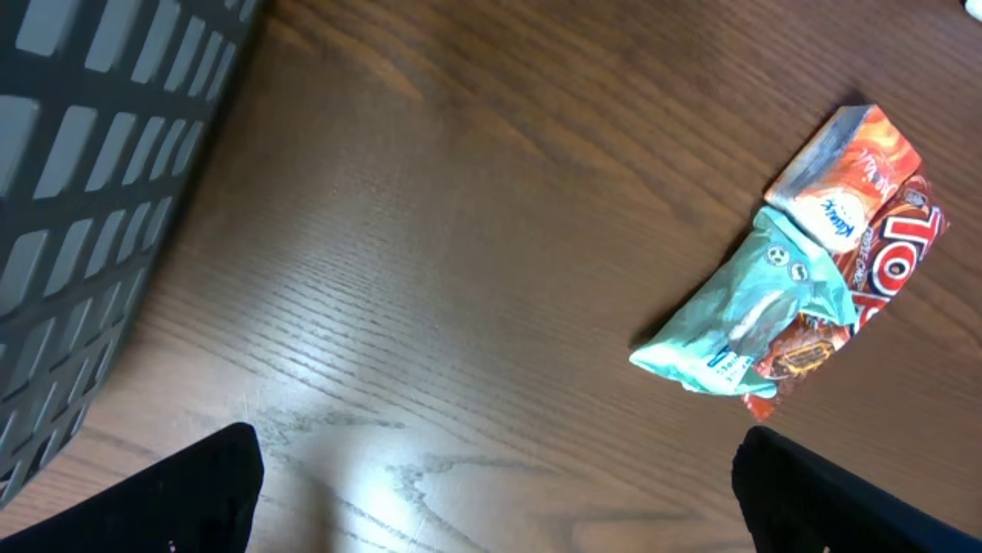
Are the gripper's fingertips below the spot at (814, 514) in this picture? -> No
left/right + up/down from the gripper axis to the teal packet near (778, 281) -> Right by 16.2 centimeters, then down by 5.4 centimeters
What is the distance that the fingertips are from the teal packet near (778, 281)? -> ~24.9 centimeters
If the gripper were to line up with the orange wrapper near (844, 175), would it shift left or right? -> Right
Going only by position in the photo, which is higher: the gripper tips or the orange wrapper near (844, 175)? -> The orange wrapper near (844, 175)
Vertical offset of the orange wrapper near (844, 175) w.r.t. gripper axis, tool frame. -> Up by 0.1 centimeters
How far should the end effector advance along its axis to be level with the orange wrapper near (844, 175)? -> ~20.6 centimeters
